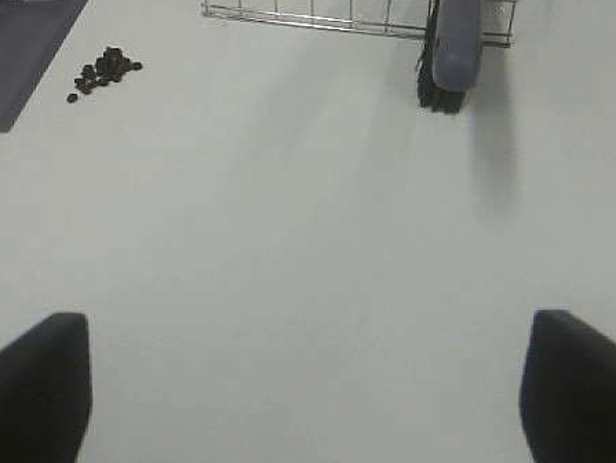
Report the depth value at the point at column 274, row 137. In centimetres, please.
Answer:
54.1 cm.
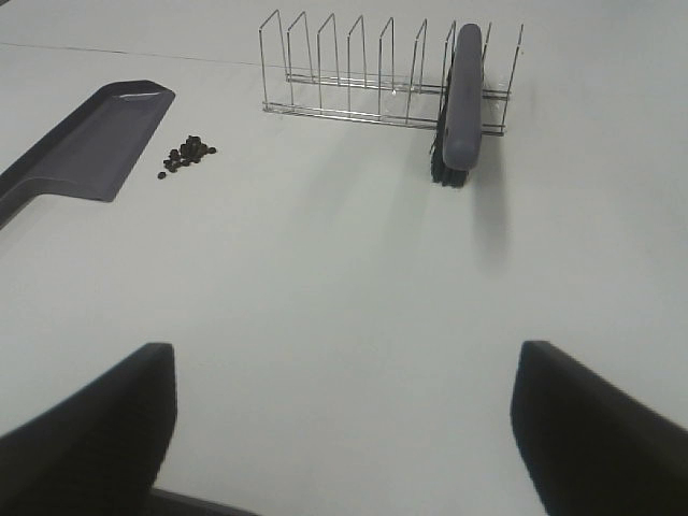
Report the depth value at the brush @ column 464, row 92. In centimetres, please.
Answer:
46.8 cm.
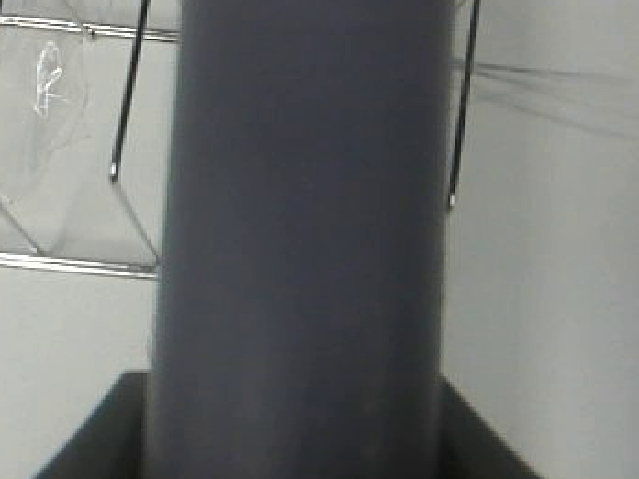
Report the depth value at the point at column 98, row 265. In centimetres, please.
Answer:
30.8 cm.
